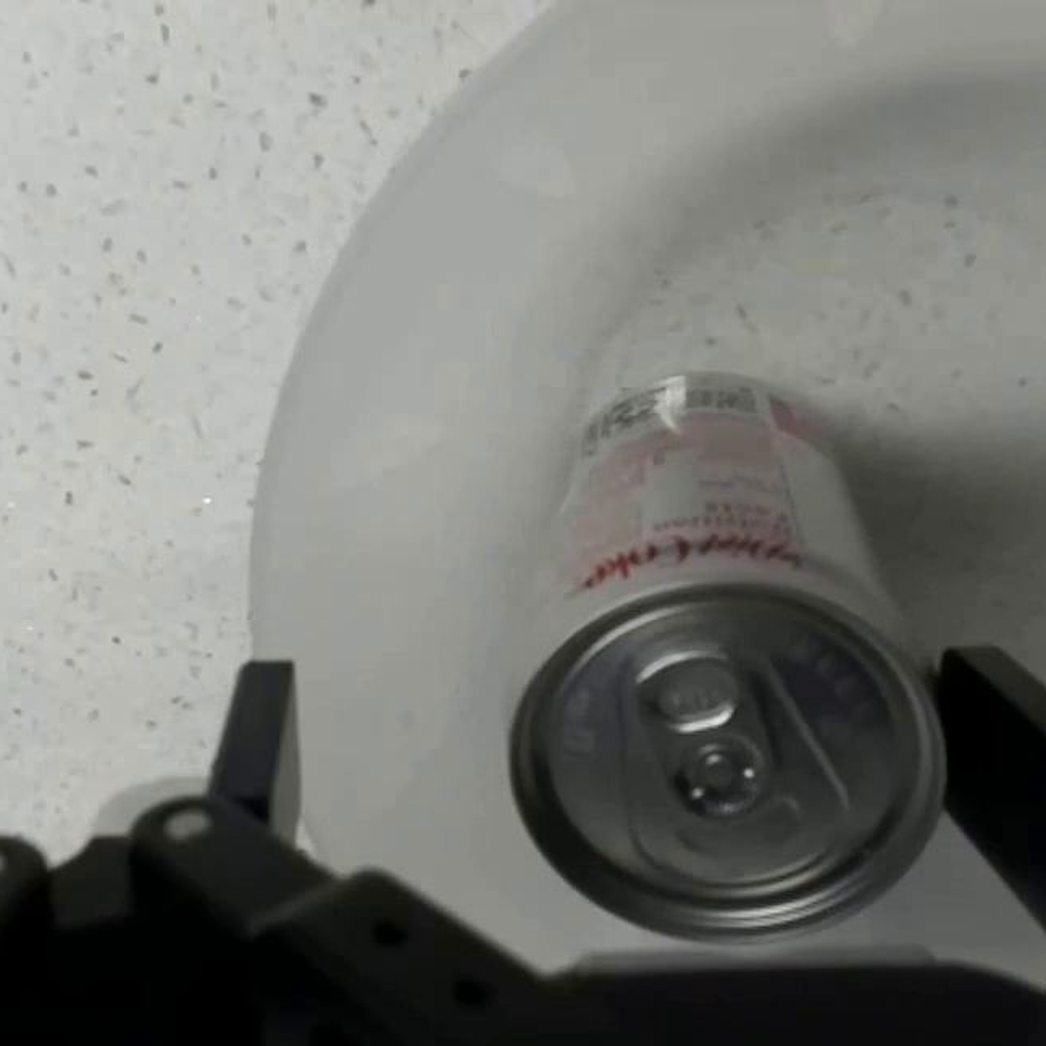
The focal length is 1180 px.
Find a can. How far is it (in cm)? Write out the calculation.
Position in the image: (723, 720)
Endpoints: (512, 750), (883, 591)
Size in the image = √((883 - 512)² + (750 - 591)²) = 404 px
Physical size ≈ 5.3 cm
Distance = focal length × physical size / size in the image = 1180 × 5.3 / 404 = 15.5 cm
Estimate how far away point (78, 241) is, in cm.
24.5
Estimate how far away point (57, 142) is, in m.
0.238
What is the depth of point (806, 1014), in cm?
9.2
